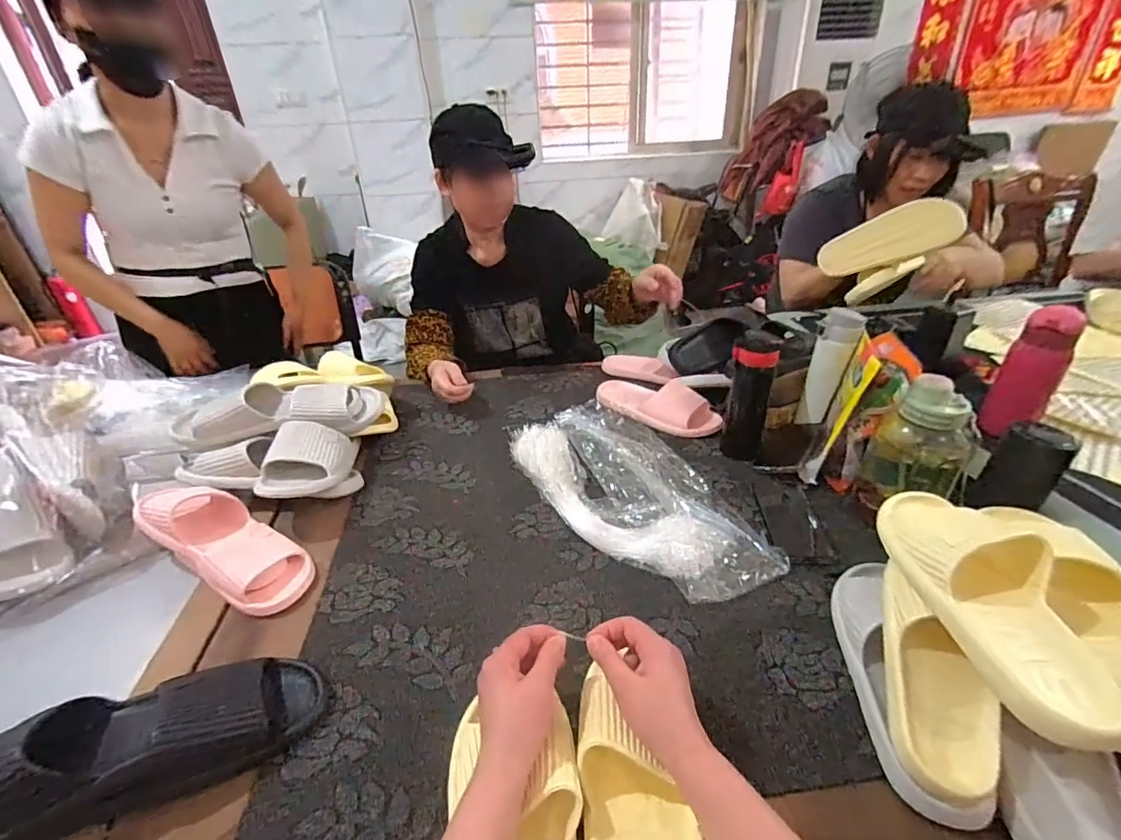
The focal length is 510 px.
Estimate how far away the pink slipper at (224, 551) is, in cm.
67.3
